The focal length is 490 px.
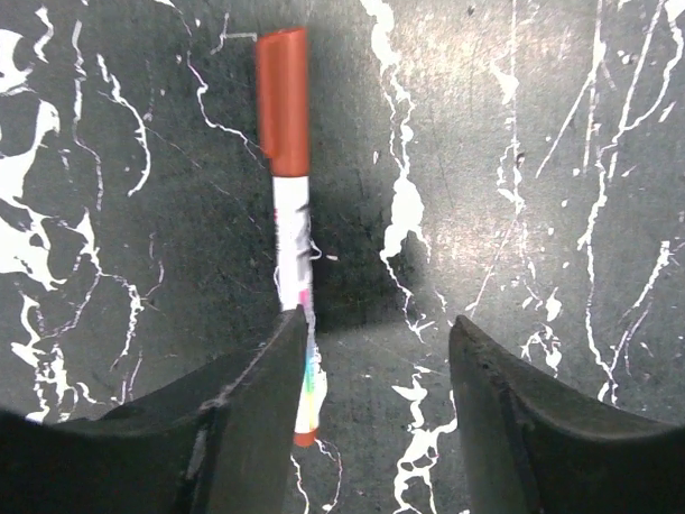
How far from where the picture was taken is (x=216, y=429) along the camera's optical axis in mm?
71

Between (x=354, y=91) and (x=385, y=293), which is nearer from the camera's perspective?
(x=354, y=91)

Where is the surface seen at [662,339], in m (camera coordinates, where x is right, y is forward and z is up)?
(0.128, 0.182, -0.033)

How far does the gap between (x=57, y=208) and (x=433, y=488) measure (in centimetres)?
17.6

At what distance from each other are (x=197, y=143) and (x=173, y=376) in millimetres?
84

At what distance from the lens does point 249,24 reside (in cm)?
14.1

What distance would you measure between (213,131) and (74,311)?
7.8 centimetres

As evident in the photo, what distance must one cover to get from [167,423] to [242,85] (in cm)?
10.9

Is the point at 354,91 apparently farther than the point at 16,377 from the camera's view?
No

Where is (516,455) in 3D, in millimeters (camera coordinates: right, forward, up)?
(26, 69, -29)

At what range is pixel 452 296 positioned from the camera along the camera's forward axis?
0.566 feet

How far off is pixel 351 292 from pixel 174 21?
9.8 cm

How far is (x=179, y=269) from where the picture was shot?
0.17 metres

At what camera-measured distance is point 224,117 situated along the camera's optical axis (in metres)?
0.15

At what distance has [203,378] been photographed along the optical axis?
9.3 cm

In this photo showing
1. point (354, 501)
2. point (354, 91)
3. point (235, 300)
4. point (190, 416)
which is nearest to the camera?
point (190, 416)

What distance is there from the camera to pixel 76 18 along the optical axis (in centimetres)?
14.0

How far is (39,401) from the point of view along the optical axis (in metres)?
0.18

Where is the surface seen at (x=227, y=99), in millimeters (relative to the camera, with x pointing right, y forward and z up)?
(-34, 148, 47)

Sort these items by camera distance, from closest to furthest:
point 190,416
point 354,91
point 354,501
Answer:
point 190,416 → point 354,91 → point 354,501

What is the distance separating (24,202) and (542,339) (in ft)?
0.60

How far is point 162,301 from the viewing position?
169mm
